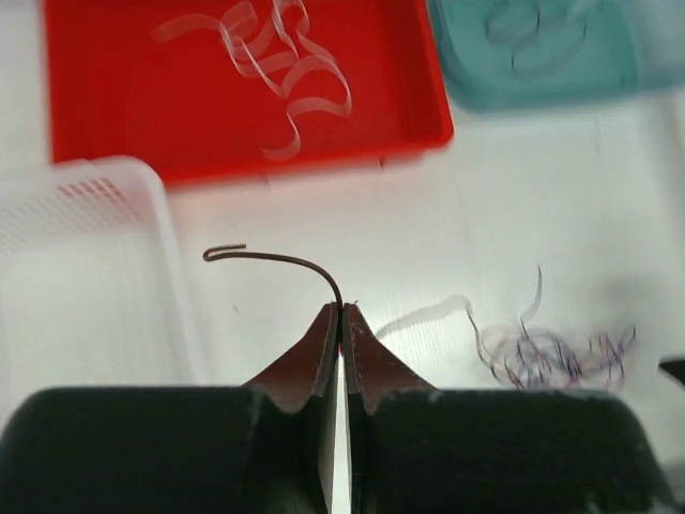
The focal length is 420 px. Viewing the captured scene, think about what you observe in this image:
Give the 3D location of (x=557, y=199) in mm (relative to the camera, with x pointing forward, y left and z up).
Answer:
(556, -316, 94)

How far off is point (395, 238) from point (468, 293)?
4.68 inches

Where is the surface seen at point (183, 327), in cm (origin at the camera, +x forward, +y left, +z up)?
(42.4, 14.9, -6.1)

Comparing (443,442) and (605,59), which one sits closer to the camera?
(443,442)

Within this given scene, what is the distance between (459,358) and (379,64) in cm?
41.3

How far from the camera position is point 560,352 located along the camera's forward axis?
0.522 meters

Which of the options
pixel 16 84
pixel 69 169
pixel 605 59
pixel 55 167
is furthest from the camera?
pixel 605 59

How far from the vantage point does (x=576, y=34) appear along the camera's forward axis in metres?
0.605

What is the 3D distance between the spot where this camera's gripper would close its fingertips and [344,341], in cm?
4.3

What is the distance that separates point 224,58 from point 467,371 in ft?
1.722

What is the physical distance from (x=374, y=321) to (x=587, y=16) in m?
0.578

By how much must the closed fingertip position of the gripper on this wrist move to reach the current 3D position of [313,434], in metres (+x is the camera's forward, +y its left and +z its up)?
(-0.104, 0.000, -0.001)

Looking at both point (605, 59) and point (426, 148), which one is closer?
point (426, 148)

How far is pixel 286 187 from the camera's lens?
54.0cm

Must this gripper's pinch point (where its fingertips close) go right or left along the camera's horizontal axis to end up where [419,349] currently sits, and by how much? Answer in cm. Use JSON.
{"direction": "right", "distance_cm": 11.5}

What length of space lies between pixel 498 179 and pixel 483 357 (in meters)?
0.241

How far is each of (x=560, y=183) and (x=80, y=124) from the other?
61.5 centimetres

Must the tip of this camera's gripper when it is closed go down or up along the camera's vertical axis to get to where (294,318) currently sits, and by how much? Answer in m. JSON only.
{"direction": "down", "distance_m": 0.046}

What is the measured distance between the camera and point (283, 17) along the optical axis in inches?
22.43

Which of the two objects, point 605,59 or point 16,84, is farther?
point 605,59

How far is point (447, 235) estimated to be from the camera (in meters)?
0.540

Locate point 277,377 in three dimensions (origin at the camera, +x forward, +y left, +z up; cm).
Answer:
(8.0, 1.0, -2.1)

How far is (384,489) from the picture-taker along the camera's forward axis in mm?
31

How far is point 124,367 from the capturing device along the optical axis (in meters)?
0.486

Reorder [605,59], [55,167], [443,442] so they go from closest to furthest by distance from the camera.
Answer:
[443,442] → [55,167] → [605,59]

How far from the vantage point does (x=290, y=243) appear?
0.529 metres

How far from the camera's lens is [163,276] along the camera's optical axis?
1.664 feet
